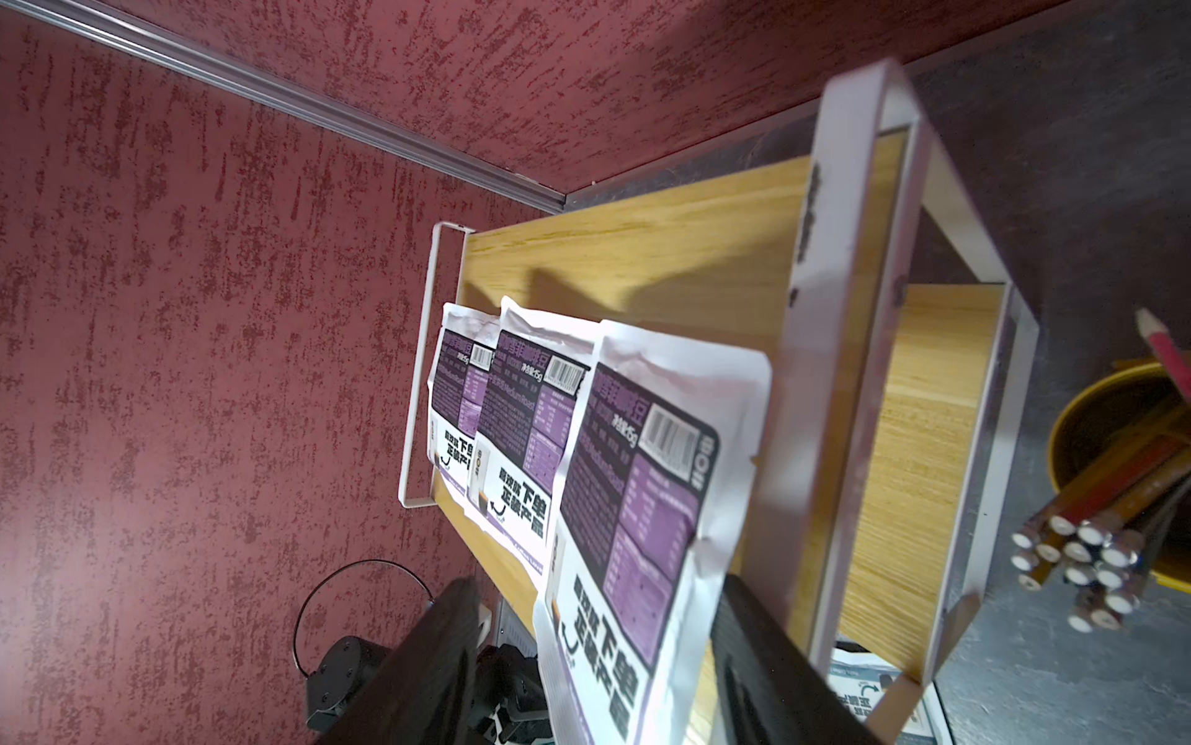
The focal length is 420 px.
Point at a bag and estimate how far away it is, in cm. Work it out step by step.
Position in the image: (539, 376)
Edge pixels: (506, 546), (551, 312)
Apparent size = √((551 − 506)² + (546 − 312)²) = 238 px
True size ≈ 11.1 cm
Distance from the camera = focal length × true size / apparent size = 420 × 11.1 / 238 = 19.6 cm
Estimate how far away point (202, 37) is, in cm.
52.5
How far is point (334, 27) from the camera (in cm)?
47.3
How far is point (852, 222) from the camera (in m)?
0.090
